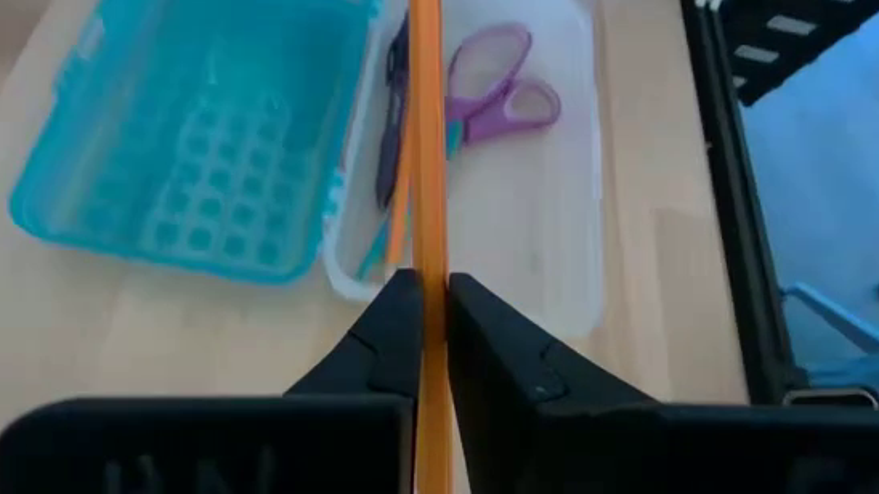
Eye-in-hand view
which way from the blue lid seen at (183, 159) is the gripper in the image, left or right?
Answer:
right
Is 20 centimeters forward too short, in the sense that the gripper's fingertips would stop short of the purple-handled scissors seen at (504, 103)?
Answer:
yep
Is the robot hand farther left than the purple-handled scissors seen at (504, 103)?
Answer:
yep
